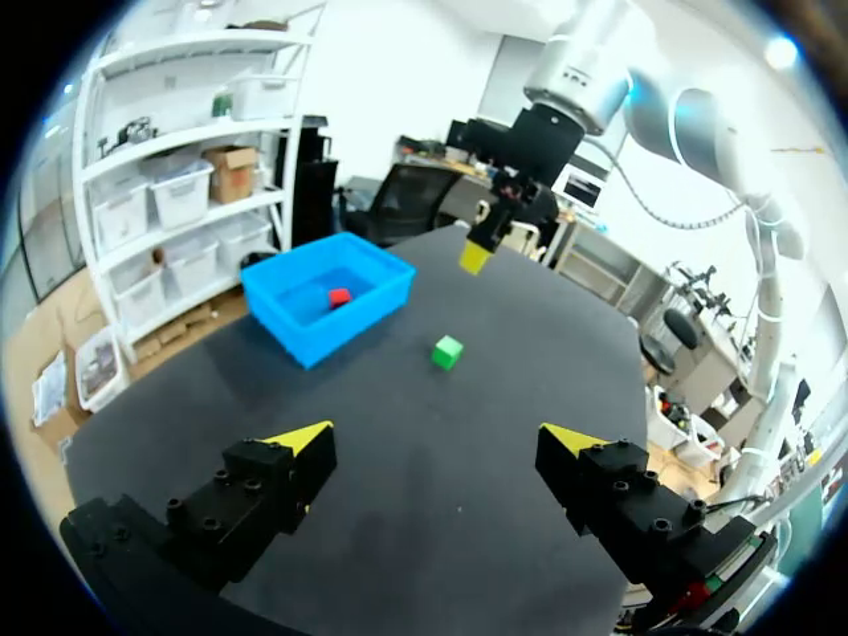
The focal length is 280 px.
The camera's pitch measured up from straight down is 53°.
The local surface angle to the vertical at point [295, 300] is 86°.
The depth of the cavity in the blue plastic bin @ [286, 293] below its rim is 6.7 centimeters.
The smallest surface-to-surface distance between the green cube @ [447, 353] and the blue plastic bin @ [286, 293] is 9.0 centimeters.
